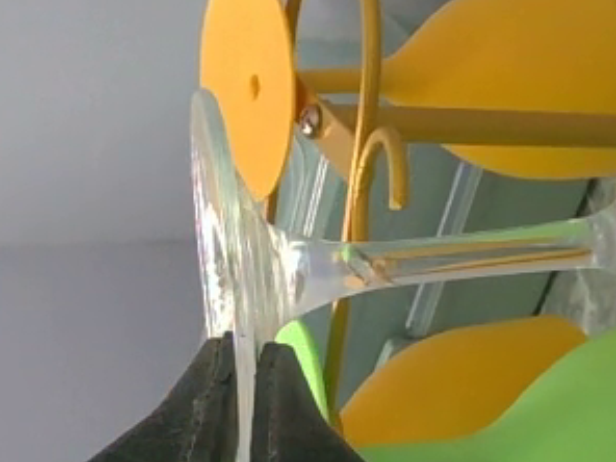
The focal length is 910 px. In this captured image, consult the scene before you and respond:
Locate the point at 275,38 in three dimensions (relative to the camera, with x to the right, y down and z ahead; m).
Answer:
(-0.010, -0.056, 0.263)

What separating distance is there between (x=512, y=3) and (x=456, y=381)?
150mm

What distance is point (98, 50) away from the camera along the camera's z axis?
749mm

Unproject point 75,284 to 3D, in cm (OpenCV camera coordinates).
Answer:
(-27.8, 6.4, 107.3)

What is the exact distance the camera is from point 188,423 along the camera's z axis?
10.1 centimetres

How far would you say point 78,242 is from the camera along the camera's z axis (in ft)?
3.555

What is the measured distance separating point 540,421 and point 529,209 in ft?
1.355

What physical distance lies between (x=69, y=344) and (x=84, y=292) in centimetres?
6.7

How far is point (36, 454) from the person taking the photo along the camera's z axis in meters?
0.979

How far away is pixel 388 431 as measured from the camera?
35.7cm

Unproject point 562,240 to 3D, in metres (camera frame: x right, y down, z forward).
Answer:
(0.050, 0.002, 0.179)

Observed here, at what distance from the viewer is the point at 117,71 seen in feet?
2.569

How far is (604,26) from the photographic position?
30.6 centimetres

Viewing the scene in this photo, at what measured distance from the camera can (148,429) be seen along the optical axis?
100mm

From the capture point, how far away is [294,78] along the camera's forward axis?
0.260m

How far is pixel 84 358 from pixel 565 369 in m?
0.865
